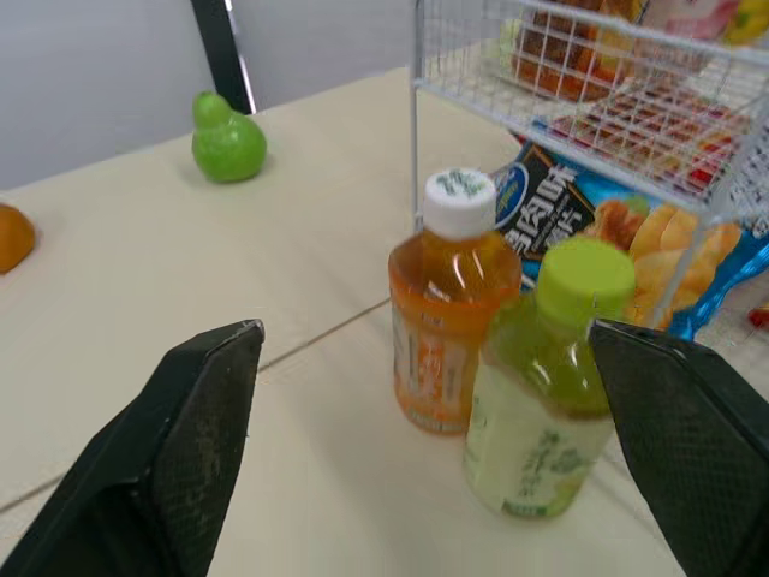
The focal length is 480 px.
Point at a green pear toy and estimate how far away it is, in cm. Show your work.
Location: (228, 141)
Opposite edges: (229, 105), (229, 182)
Size in the image = 182 - 105 = 77 px
Actual size: about 7.5 cm
Depth = focal length * actual size / size in the image = 480 * 7.5 / 77 = 46.8 cm
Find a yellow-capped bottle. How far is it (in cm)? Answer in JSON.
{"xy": [541, 421], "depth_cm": 18.6}
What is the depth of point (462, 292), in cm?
21.0
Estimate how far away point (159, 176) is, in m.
0.51
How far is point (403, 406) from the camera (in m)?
0.29
